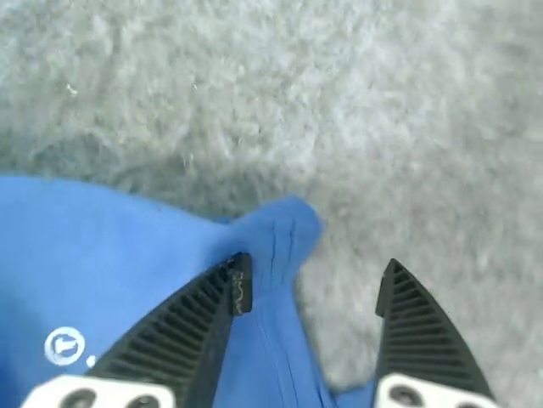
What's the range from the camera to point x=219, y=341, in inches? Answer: 4.1
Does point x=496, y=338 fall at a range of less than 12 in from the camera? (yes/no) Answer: Yes
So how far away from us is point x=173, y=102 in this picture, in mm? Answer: 134
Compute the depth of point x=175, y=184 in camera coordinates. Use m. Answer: 0.145
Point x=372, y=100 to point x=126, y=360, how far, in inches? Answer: 4.3
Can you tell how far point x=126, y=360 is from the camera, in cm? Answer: 8.3
